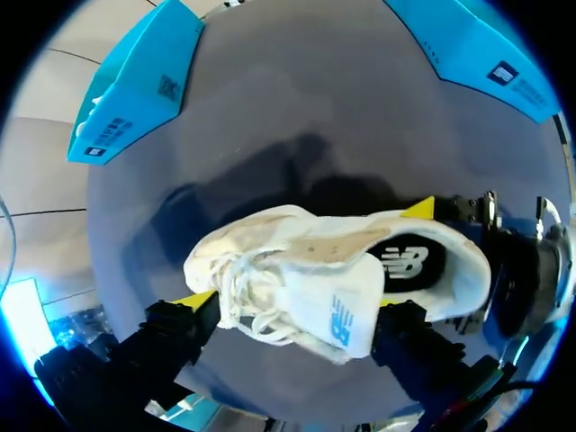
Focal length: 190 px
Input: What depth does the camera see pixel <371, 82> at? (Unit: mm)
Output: 173
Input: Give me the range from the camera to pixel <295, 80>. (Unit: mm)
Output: 197
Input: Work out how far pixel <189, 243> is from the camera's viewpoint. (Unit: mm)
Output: 252
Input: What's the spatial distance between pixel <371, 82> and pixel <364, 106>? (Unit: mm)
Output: 42
